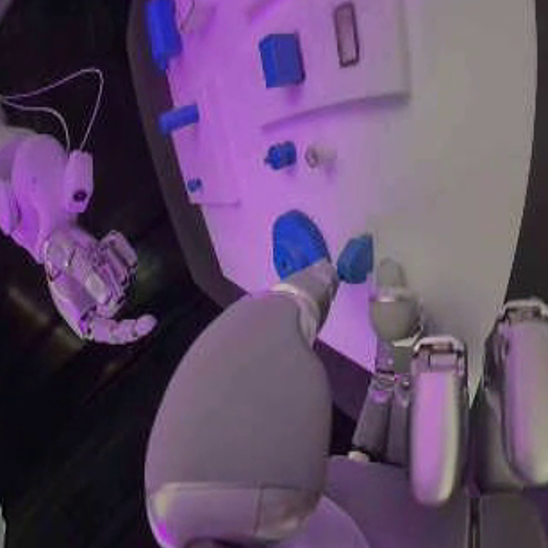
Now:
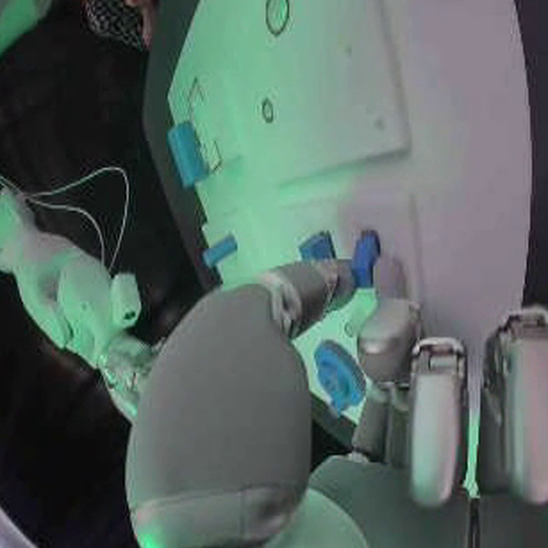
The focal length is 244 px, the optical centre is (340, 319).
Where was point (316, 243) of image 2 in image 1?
[281, 38]
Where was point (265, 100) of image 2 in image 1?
out of view
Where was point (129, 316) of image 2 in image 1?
[79, 197]
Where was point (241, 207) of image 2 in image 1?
[209, 67]
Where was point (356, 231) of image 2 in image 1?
[328, 19]
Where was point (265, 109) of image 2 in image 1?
out of view
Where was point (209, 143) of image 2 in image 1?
out of view
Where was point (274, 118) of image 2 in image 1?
out of view
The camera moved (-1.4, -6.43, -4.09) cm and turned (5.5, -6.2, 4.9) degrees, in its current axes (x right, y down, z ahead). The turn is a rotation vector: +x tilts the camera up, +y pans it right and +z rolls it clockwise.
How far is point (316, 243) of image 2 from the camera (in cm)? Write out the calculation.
Match in image 1: (281, 38)
Lens distortion: too large to triangulate
Estimated depth ≈ 14.2 cm
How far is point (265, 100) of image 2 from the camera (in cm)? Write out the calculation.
Match in image 1: out of view, so can't triangulate
Estimated depth ≈ 12.7 cm
